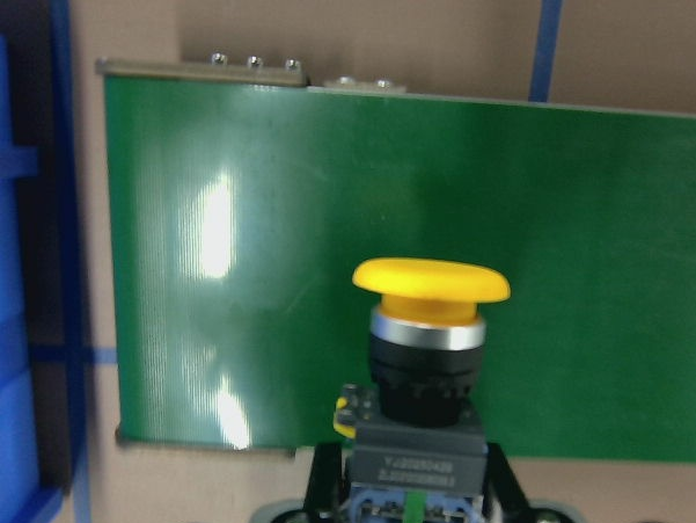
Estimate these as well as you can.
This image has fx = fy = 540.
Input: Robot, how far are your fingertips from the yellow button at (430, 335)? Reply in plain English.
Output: About 5.1 centimeters.
